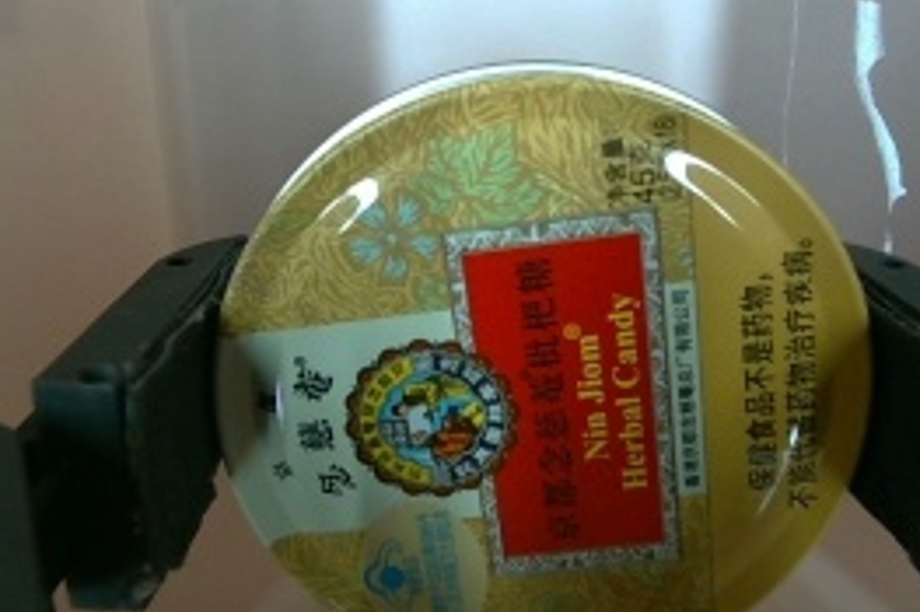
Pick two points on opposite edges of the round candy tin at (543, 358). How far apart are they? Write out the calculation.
Actual size ≈ 5.9 cm
Opposite edges: (225, 358), (865, 358)
Size in the image = 865 − 225 = 640 px
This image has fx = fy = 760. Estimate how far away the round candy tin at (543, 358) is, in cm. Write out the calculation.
Distance from the camera = focal length × actual size / size in the image = 760 × 5.9 / 640 = 7.0 cm
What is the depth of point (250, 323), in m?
0.069
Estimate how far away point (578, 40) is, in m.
0.124
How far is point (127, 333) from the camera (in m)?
0.068
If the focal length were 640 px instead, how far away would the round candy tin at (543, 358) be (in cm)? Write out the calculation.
Distance from the camera = focal length × actual size / size in the image = 640 × 5.9 / 640 = 5.9 cm
